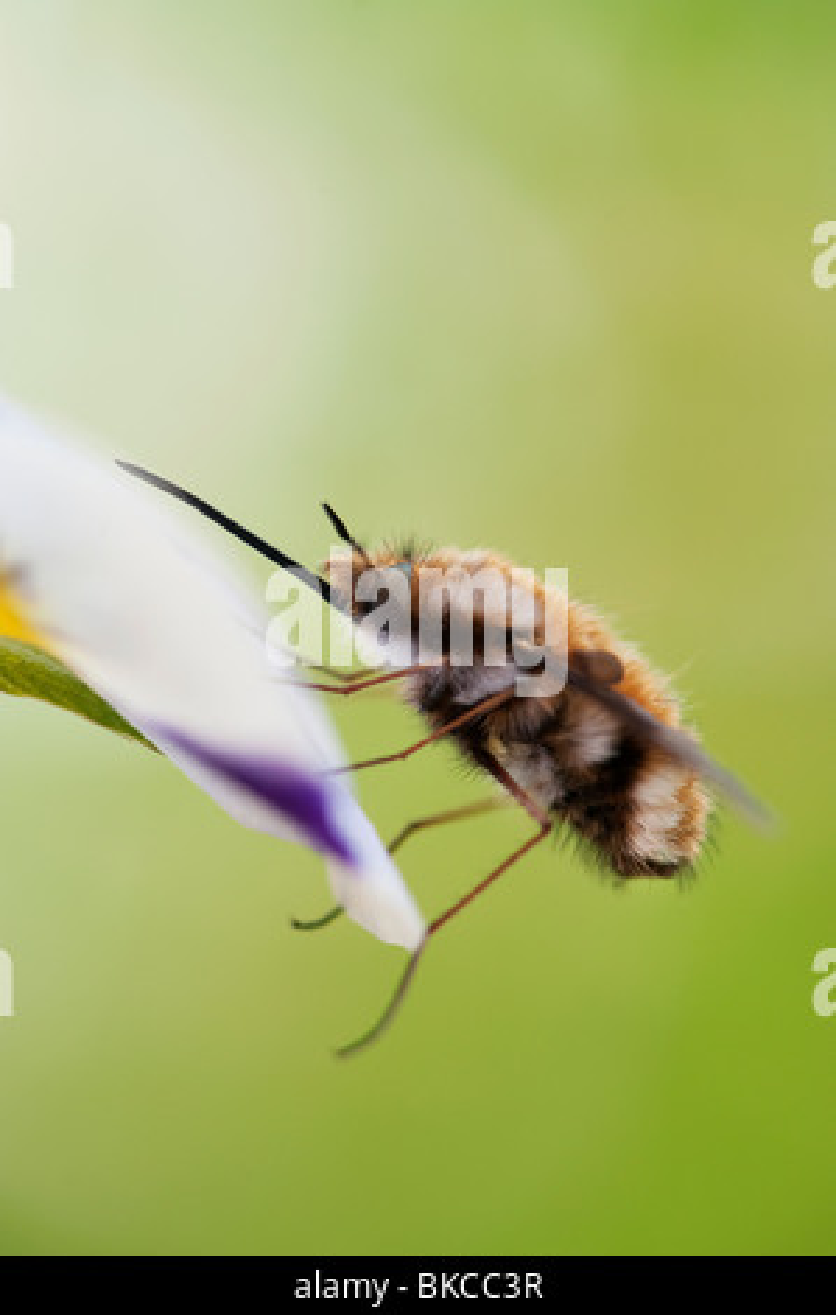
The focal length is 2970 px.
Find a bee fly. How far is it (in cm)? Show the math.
Pixel: (541, 737)
Edges: (121, 463), (697, 849)
Size in pixels = √((697 - 121)² + (849 - 463)²) = 693 px
Physical size ≈ 1.8 cm
Depth = focal length × physical size / size in pixels = 2970 × 1.8 / 693 = 7.7 cm
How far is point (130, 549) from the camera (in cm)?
5.5
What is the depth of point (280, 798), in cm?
5.5
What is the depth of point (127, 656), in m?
0.054
